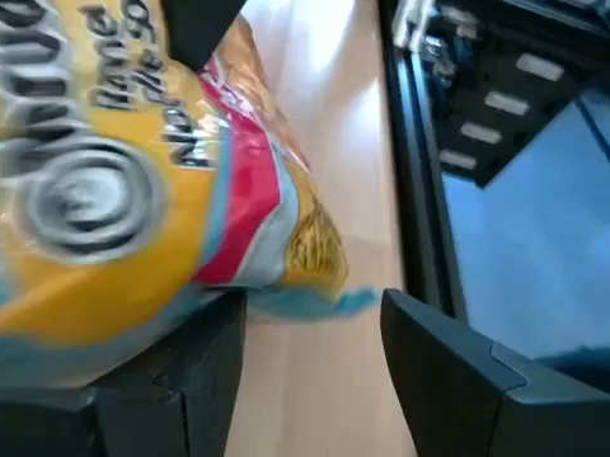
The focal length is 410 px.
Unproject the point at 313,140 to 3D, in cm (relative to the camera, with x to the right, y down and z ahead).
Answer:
(0.4, -4.8, 22.7)

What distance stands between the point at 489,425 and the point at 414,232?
0.148 meters

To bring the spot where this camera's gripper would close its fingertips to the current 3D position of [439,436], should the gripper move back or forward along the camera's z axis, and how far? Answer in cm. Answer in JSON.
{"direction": "back", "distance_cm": 3.2}

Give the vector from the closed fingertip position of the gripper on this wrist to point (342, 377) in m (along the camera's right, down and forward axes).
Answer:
(0.012, 0.035, 0.042)

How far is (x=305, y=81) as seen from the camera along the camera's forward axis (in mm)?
258

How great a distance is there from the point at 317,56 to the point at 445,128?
25.8cm

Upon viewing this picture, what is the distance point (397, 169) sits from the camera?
0.239 metres

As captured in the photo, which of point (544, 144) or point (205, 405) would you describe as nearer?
point (205, 405)

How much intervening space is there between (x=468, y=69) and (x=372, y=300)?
34.9cm

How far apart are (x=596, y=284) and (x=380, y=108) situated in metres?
1.672

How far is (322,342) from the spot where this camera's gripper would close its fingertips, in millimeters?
53

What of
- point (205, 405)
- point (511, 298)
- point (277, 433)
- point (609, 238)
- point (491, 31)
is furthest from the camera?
point (609, 238)

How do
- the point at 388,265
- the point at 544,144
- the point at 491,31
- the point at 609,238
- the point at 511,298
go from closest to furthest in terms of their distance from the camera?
the point at 388,265 → the point at 491,31 → the point at 511,298 → the point at 609,238 → the point at 544,144

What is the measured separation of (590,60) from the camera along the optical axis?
0.422m

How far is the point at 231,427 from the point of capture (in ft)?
0.424

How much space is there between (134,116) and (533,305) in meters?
1.550

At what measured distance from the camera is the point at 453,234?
21.1 centimetres

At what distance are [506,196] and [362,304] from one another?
173.6cm

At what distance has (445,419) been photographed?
0.075 meters

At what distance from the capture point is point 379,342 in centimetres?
16.6

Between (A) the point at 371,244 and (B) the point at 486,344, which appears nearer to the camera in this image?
(B) the point at 486,344

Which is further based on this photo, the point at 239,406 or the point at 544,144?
the point at 544,144

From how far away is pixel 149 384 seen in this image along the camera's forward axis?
2.26 inches

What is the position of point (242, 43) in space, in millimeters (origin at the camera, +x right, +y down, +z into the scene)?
(-19, -56, 124)

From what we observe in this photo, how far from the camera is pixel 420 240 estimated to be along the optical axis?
20.1 centimetres

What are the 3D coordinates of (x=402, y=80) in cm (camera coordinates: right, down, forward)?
(6.5, -10.1, 28.6)

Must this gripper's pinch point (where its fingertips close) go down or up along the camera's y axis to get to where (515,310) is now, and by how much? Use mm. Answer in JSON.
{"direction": "down", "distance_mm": 242}
